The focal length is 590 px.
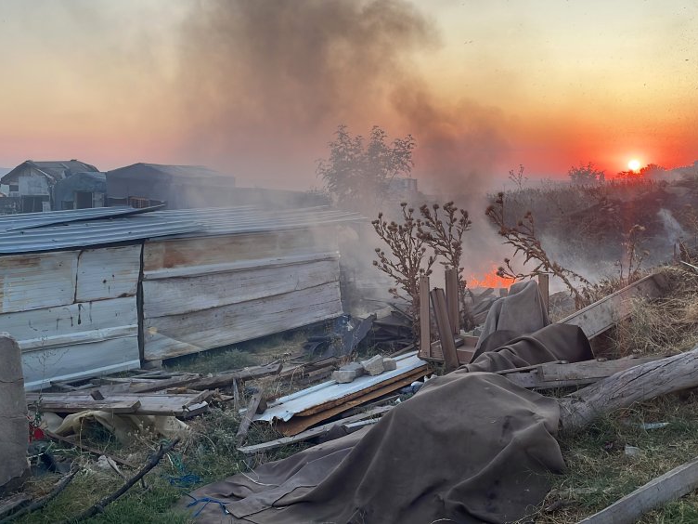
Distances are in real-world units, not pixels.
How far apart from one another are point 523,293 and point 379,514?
10.2 feet

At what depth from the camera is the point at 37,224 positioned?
11225 millimetres

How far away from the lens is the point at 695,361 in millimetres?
5289

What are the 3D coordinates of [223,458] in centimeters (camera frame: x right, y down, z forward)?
(-126, 197, 606)

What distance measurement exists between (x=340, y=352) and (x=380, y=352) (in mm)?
712

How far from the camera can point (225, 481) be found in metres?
5.59

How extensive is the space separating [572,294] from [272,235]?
631cm

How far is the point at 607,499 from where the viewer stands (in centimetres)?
389

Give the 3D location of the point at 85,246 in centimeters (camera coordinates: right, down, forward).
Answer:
(-412, -24, 962)

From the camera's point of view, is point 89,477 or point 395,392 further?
point 395,392

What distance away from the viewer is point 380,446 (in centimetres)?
466

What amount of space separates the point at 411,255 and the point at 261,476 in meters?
6.14

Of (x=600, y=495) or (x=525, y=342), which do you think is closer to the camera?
(x=600, y=495)

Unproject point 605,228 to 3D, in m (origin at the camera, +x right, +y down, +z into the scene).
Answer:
(7.30, -0.96, 16.45)

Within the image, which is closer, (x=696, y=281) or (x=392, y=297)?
(x=696, y=281)

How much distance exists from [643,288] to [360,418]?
409 cm

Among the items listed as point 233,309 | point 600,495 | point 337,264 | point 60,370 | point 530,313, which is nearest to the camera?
point 600,495

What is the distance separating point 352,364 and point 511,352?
2645 mm

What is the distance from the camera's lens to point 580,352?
613cm

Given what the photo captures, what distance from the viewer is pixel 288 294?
12913mm

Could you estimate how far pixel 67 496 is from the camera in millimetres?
5111

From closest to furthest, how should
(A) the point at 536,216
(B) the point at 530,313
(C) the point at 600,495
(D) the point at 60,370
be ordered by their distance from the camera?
(C) the point at 600,495
(B) the point at 530,313
(D) the point at 60,370
(A) the point at 536,216

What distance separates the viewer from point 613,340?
693cm
